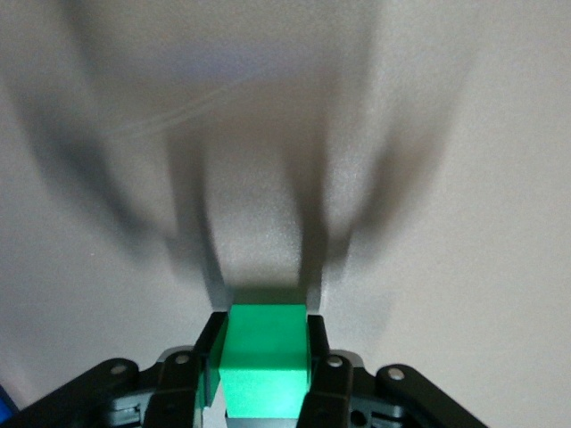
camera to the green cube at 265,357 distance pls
0.131 m
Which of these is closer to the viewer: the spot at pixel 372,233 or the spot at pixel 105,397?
the spot at pixel 105,397
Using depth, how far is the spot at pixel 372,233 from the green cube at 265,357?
0.064 m
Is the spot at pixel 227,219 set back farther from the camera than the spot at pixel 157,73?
yes
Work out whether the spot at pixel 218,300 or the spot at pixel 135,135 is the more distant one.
the spot at pixel 218,300
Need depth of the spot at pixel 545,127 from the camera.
0.113 m
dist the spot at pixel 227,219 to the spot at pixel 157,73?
0.058 m
